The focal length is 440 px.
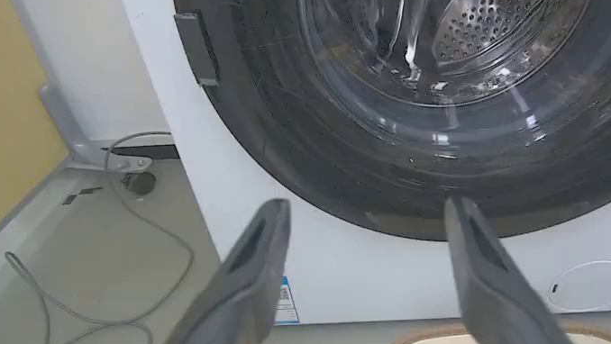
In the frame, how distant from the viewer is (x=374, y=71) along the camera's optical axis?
0.46 meters

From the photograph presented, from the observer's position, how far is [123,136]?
3.776 ft

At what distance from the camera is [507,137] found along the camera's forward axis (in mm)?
444

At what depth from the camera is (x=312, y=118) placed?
436 mm

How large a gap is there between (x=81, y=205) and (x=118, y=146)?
162 millimetres

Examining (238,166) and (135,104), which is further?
(135,104)

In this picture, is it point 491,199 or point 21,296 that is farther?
point 21,296

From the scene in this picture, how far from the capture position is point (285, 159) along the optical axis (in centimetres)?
44.7

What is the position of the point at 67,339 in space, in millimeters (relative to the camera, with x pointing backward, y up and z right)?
(-778, -278, -393)

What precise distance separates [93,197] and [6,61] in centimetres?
33.6

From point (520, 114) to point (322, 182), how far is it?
0.22 metres

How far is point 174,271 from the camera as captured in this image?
854 mm

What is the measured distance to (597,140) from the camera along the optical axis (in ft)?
1.29

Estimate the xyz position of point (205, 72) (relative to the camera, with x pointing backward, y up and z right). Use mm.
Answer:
(-395, 84, -85)

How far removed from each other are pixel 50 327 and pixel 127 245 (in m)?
0.20

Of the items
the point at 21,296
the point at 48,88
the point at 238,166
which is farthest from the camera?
the point at 48,88

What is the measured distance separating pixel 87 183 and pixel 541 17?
3.527ft

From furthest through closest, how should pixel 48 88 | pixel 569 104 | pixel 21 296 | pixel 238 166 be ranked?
pixel 48 88 → pixel 21 296 → pixel 238 166 → pixel 569 104

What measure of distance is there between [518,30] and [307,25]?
8.31 inches

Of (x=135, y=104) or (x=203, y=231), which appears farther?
(x=135, y=104)

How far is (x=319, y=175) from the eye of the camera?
1.488 ft

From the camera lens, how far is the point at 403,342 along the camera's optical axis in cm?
46.7

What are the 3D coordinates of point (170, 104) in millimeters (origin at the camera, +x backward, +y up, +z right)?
(-464, 67, -133)
